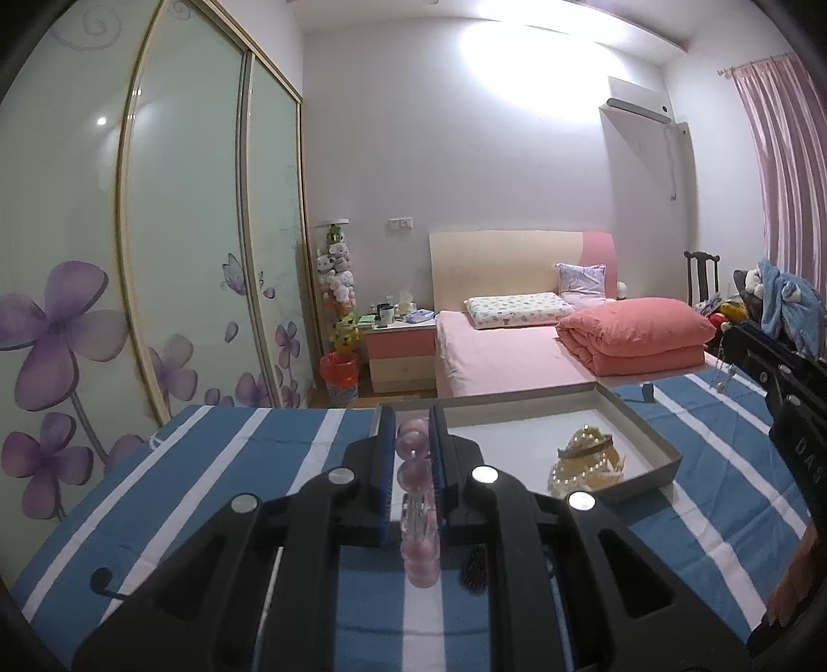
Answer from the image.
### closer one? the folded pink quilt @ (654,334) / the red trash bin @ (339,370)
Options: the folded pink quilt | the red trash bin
the folded pink quilt

